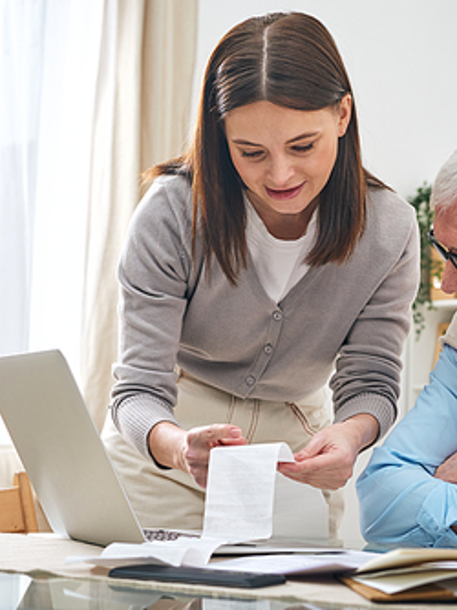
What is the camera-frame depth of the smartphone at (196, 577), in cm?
72.6
